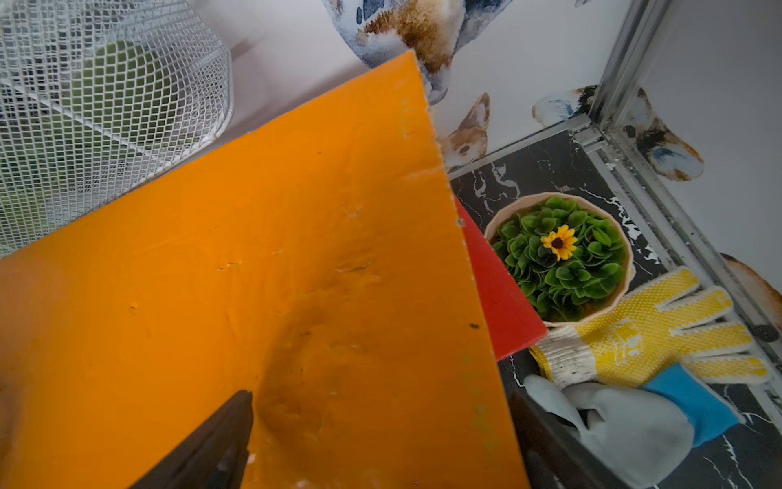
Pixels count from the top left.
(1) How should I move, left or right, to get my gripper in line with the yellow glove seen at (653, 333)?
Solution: right
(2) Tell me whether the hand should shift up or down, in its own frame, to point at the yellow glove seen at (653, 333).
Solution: down
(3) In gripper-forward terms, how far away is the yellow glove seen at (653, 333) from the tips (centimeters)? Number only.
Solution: 18.4
